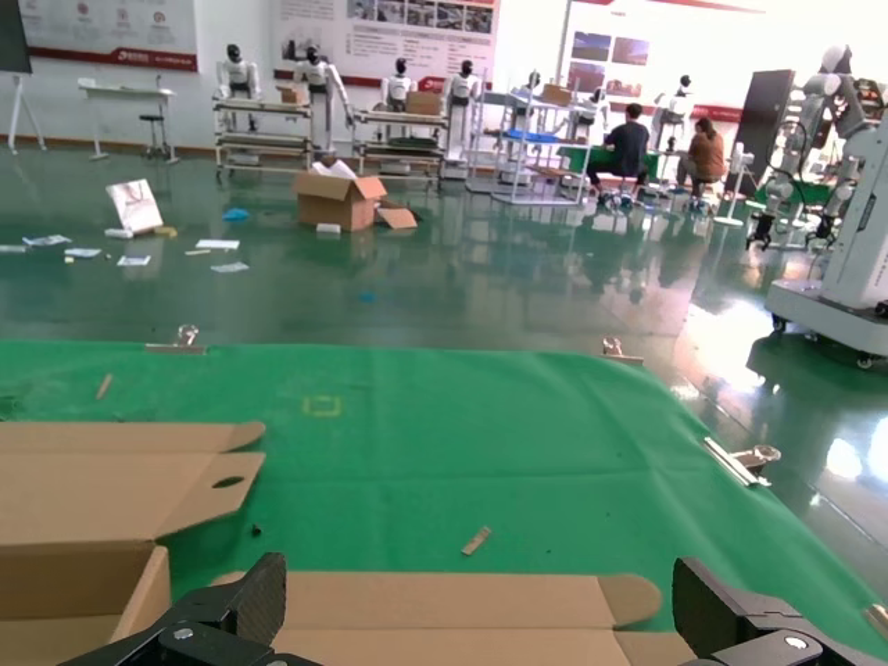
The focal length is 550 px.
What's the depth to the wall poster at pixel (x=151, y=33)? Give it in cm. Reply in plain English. The picture puts the wall poster at pixel (x=151, y=33) at a depth of 550.1 cm.
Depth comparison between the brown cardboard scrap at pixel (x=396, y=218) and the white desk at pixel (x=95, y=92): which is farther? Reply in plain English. Checking the brown cardboard scrap at pixel (x=396, y=218) against the white desk at pixel (x=95, y=92), the farther from the camera turns out to be the white desk.
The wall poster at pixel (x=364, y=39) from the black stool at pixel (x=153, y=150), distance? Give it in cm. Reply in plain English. The 3D distance between the wall poster at pixel (x=364, y=39) and the black stool at pixel (x=153, y=150) comes to 259.7 cm.
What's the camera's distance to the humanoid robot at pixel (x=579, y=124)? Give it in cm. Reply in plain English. The picture puts the humanoid robot at pixel (x=579, y=124) at a depth of 601.6 cm.
